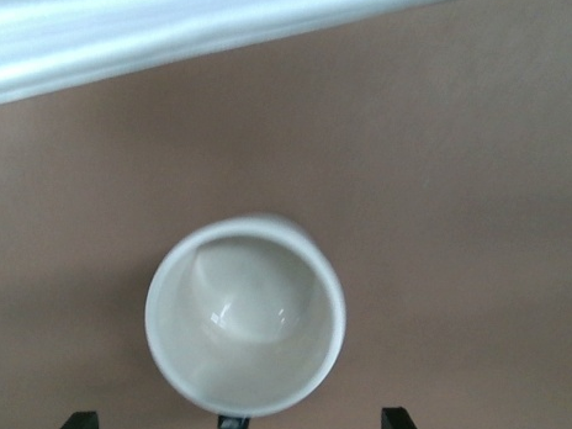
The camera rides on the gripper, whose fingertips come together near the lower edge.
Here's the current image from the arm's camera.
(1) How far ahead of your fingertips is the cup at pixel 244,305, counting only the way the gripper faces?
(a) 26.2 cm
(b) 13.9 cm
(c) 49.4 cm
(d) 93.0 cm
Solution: b
